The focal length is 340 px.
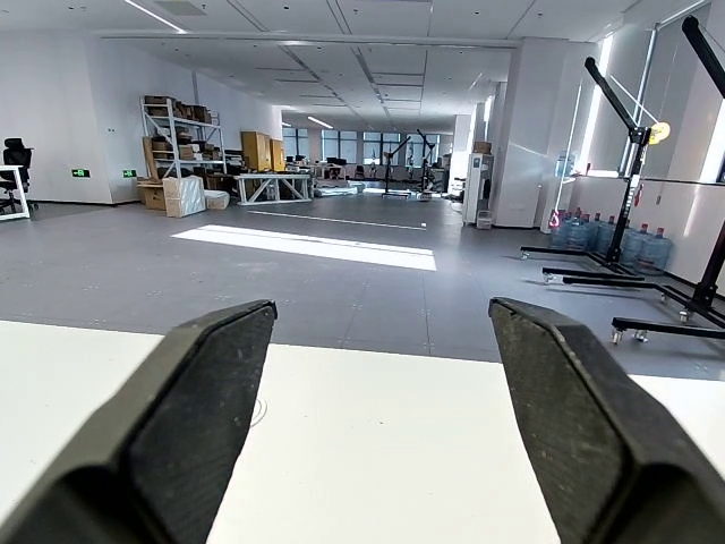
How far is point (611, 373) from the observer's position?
2.39 inches

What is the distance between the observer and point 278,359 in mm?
421

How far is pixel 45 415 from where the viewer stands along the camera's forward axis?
0.320 m

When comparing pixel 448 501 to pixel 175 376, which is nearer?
pixel 175 376

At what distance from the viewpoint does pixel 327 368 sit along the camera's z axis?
40.8cm

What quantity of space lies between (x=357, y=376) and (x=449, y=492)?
162 mm

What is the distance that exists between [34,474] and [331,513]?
23.4 centimetres

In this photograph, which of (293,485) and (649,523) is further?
(293,485)

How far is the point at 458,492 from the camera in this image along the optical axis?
266mm

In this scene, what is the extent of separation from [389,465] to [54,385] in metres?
0.360

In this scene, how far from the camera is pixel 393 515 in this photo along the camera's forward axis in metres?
0.247

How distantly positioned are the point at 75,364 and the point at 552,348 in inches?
20.11

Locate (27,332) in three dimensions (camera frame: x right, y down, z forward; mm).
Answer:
(-466, 59, 455)

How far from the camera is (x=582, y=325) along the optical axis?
0.232ft

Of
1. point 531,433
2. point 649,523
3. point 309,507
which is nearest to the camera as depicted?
point 649,523

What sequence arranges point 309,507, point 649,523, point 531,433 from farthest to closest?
point 309,507, point 531,433, point 649,523

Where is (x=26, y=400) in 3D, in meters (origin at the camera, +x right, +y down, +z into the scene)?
(-0.348, 0.111, 0.337)

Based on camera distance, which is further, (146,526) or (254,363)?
(254,363)

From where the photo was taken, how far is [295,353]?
0.436 meters

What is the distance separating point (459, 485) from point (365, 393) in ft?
0.431

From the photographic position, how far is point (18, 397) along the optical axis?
0.342 metres

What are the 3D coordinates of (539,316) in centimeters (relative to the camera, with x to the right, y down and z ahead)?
(3.6, 0.6, 7.6)

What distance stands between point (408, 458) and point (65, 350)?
1.422ft
